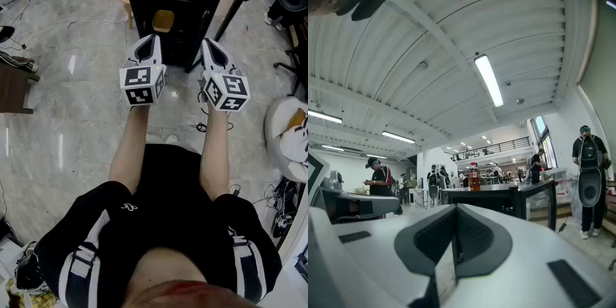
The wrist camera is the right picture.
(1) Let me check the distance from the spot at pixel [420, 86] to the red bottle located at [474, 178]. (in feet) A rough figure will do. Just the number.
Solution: 6
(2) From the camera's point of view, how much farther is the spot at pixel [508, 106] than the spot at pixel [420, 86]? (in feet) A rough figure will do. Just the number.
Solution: 3
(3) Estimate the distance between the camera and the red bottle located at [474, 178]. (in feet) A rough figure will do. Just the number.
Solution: 2
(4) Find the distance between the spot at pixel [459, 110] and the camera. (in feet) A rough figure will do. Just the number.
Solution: 8
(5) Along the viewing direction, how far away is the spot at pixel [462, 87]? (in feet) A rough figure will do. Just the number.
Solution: 6
